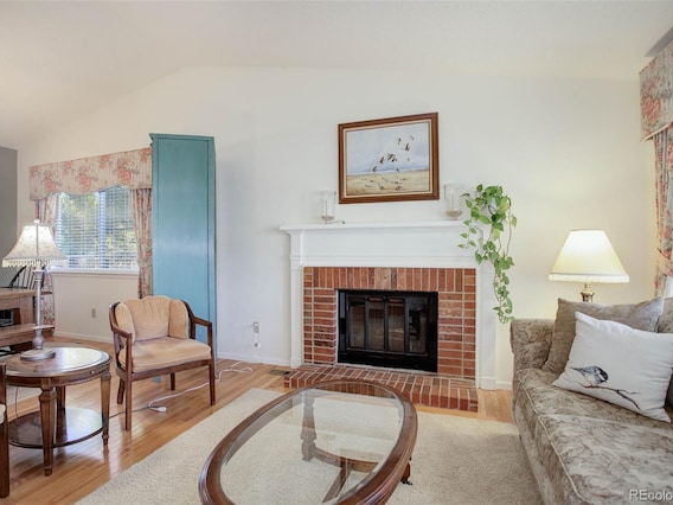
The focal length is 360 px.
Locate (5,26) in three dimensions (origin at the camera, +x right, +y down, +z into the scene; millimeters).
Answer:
(-2688, -1830, 2873)

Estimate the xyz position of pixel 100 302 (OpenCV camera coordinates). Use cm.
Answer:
(-290, 62, 438)

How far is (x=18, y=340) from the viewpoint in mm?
2782

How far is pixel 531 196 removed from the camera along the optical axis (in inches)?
116

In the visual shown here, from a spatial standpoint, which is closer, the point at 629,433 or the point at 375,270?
the point at 629,433

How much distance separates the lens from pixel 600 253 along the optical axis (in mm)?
2433

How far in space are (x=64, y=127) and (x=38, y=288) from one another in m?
3.46

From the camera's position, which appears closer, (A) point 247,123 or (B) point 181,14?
(B) point 181,14

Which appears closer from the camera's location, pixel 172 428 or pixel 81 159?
pixel 172 428

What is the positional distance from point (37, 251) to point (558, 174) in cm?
367

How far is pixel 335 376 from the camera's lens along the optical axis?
10.1 feet

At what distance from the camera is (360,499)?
1085 millimetres

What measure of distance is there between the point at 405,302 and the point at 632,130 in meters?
2.13

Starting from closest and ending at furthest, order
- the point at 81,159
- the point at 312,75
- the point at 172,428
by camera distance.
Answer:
the point at 172,428 → the point at 312,75 → the point at 81,159

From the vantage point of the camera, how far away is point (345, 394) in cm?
203

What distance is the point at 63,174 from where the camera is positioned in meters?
4.50

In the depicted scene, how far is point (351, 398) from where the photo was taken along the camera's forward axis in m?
1.98

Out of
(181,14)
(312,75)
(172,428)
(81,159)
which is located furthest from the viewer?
(81,159)

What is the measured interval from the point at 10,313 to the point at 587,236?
17.3 feet

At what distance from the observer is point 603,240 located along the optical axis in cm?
247

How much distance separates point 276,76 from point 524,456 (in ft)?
11.8

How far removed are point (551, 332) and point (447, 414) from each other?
903mm

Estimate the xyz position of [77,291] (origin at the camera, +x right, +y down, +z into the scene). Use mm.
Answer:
(-3284, 488, 4513)
